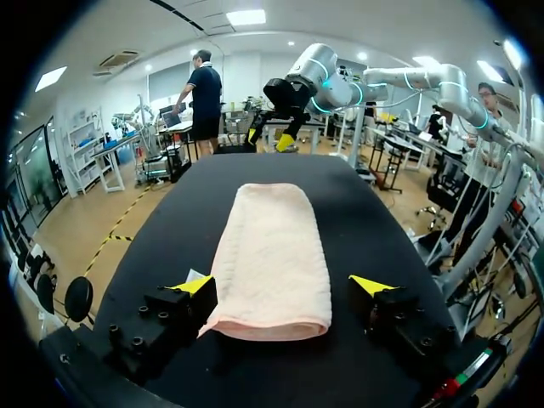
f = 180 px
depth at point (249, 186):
43 centimeters
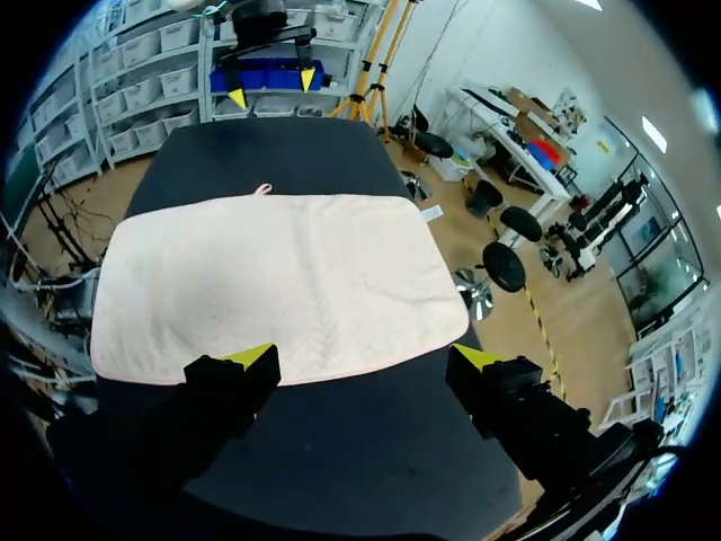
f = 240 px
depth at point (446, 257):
143 centimeters
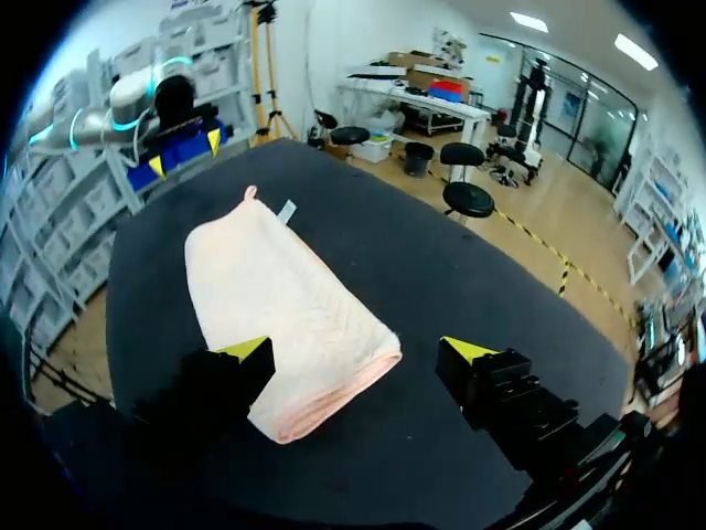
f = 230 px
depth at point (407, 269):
33 centimeters
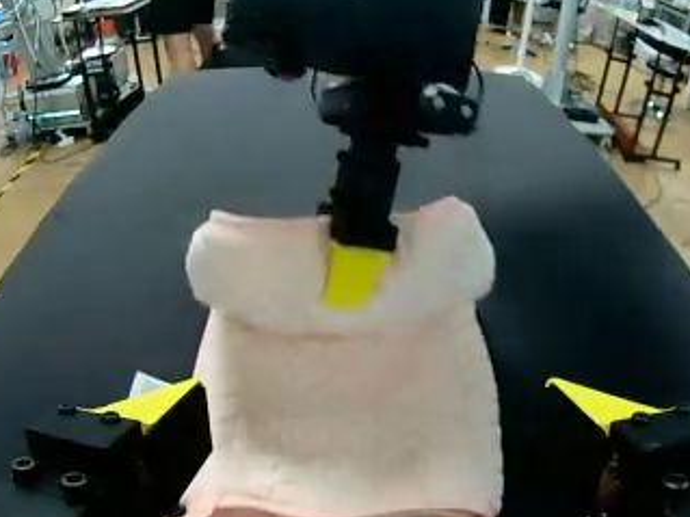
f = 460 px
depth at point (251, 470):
21 centimeters
